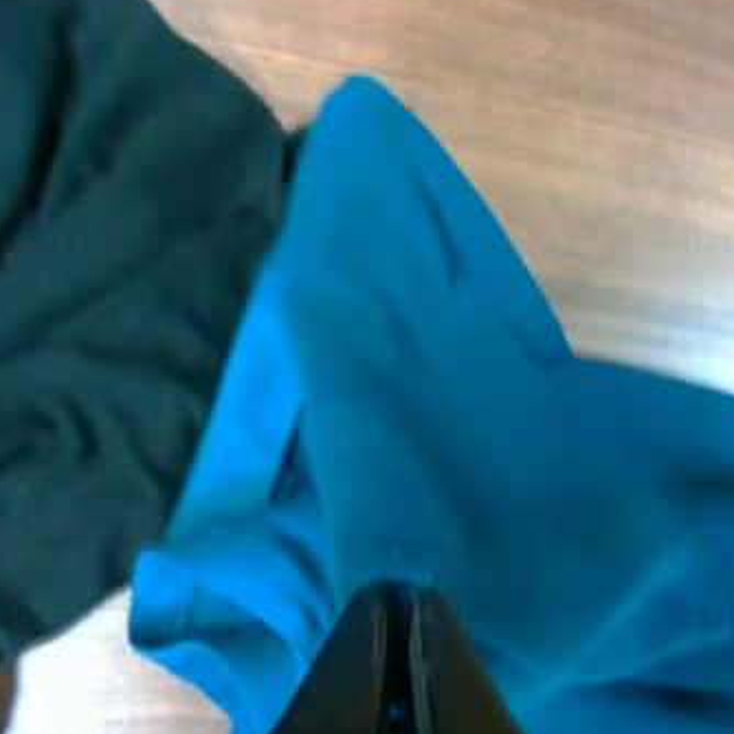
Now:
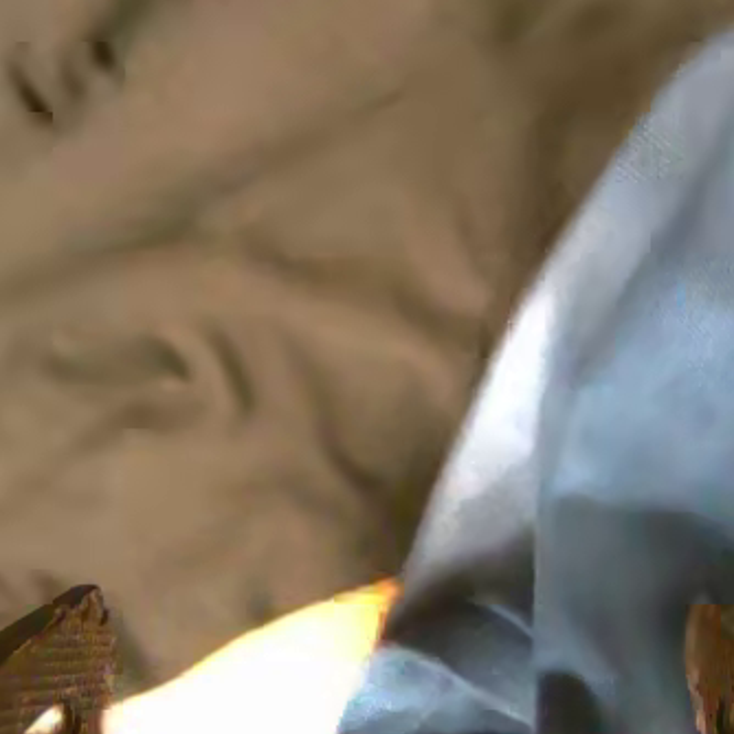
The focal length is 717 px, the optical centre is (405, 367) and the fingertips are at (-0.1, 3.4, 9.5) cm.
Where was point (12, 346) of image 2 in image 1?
out of view
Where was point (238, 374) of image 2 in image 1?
[82, 423]
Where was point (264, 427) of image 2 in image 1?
[101, 453]
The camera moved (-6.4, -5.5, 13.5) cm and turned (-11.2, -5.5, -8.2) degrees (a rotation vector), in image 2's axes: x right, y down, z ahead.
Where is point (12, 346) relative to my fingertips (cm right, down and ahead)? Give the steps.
In image 1: out of view, so can't triangulate
Depth by eye ≈ 15.4 cm
Right of the camera = (x - centre x) · depth / focal length = (12 - 405) · 15.4 / 717 = -8.4 cm
Down from the camera = (y - centre y) · depth / focal length = (346 - 367) · 15.4 / 717 = -0.5 cm
Offset = (right, down, depth) - fingertips = (-8.4, -0.5, 15.4) - (-0.1, 3.4, 9.5) = (-8.3, -3.9, 5.9) cm
Between the fingers? no
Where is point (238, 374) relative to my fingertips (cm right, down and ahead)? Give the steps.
In image 1: (82, 423)
Lens distortion: small
Corrected for the turn = (82, 423) rotated by (11.2, 5.5, 8.2) degrees = (164, 243)
Disparity in y = 243 - 374 = -131 px
Pixels from centre = 243 - 367 = -124 px
Depth = (focal length · move down - pixels from centre · move ahead) / disparity = (717 · (-5.5) - (-124) · 13.5) / (-131) = (-3943.5 - (-1674)) / (-131) = -2269.5 / (-131) = 17.3 cm
Right of the camera = (x - centre x) · depth / focal length = (238 - 405) · 17.3 / 717 = -4.0 cm
Down from the camera = (y - centre y) · depth / focal length = (374 - 367) · 17.3 / 717 = 0.2 cm
Offset = (right, down, depth) - fingertips = (-4.0, 0.2, 17.3) - (-0.1, 3.4, 9.5) = (-3.9, -3.2, 7.8) cm
Between the fingers? no
